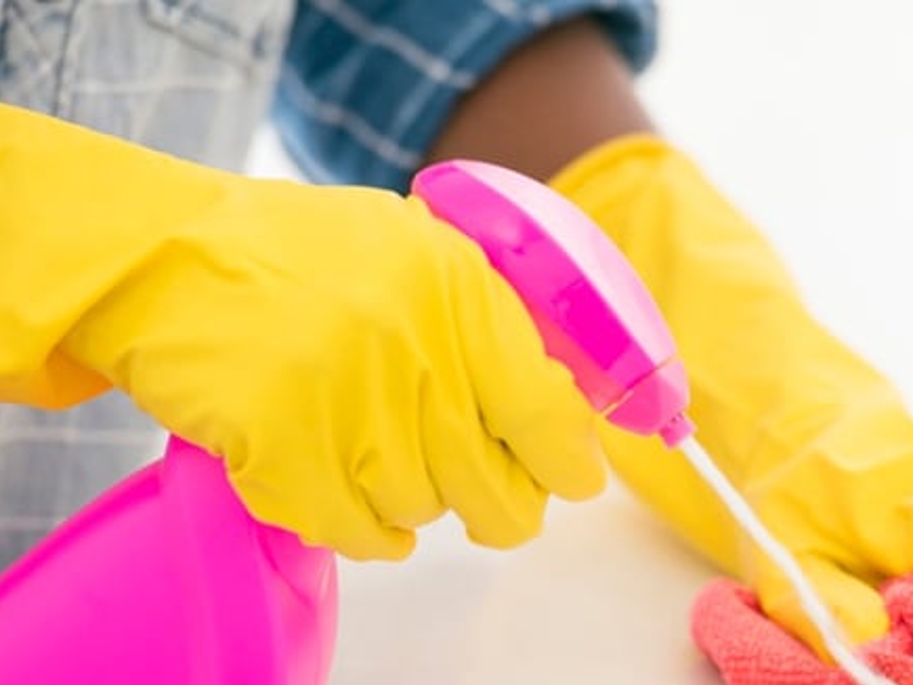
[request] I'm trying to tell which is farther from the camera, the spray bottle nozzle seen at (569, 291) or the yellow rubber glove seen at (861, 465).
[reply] Comparing the spray bottle nozzle seen at (569, 291) with the yellow rubber glove seen at (861, 465), the object at greater depth is the yellow rubber glove.
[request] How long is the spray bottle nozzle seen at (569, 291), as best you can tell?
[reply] The overall length of the spray bottle nozzle seen at (569, 291) works out to 96 millimeters.
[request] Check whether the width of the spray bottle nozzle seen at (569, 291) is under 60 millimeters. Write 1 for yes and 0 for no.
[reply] 1
